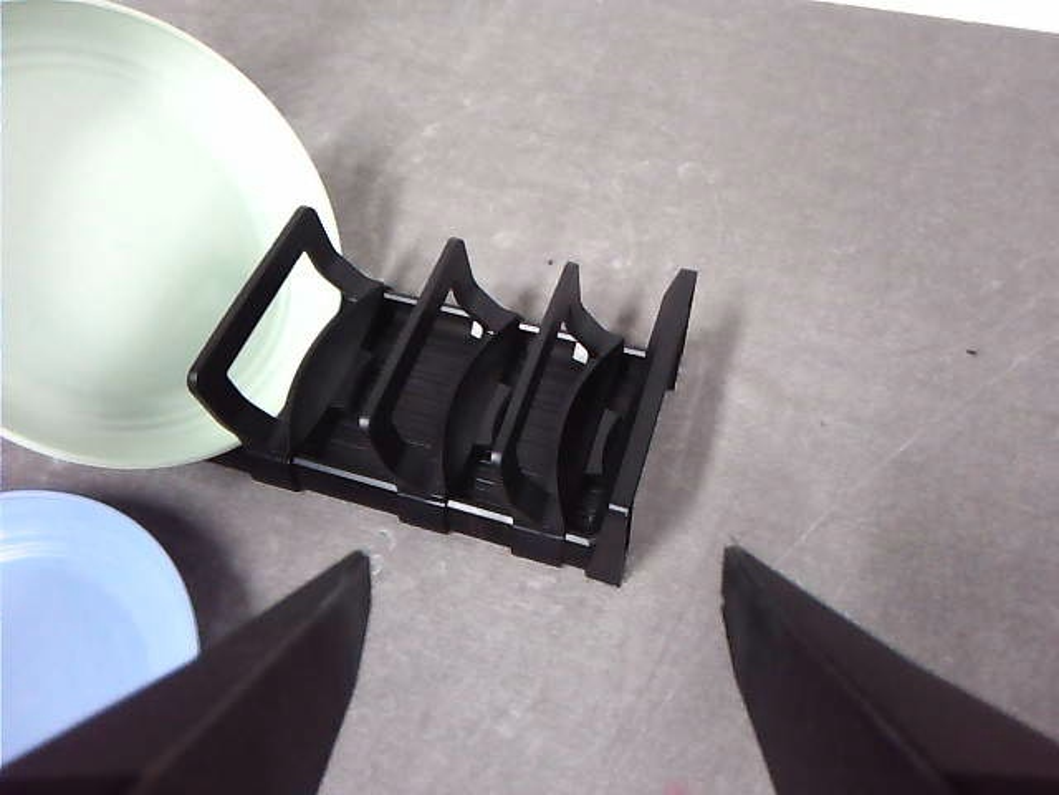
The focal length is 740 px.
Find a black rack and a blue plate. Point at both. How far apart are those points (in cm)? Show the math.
Black rack: pixel (460, 418), depth ≈ 34.9 cm
Blue plate: pixel (96, 620), depth ≈ 32.7 cm
Gap in the image plane ≈ 17.9 cm
Depth gap = 34.9 - 32.7 = 2.2 cm
Total distance = √(gap in the image plane² + depth gap²) = √(17.9² + 2.2²) = 18.0 cm
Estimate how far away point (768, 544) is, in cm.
33.3
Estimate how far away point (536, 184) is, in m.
0.461
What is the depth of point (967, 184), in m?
0.441
